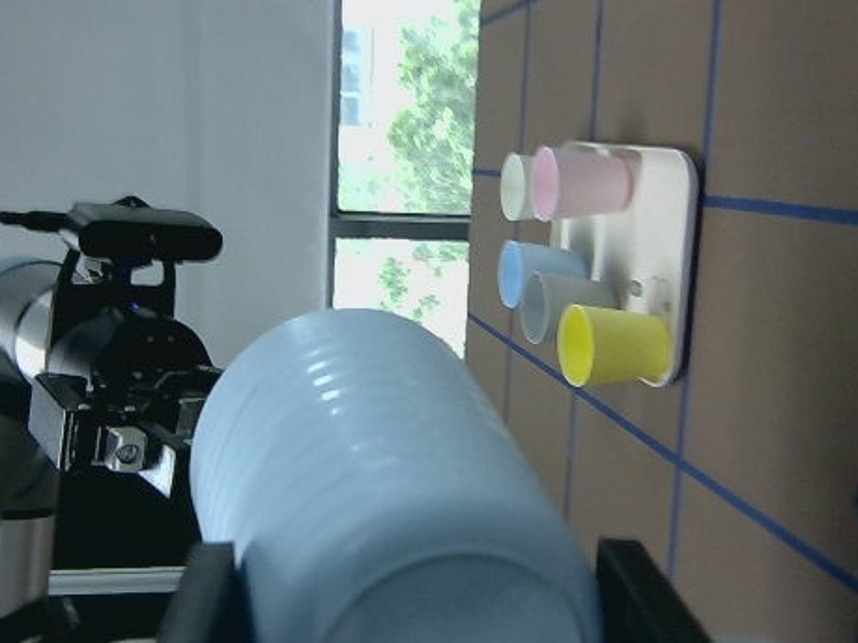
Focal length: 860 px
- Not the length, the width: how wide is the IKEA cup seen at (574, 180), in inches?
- 2.7 in.
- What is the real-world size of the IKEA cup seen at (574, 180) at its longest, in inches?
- 3.9 in.
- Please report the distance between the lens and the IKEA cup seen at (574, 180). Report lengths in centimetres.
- 85.9 cm.
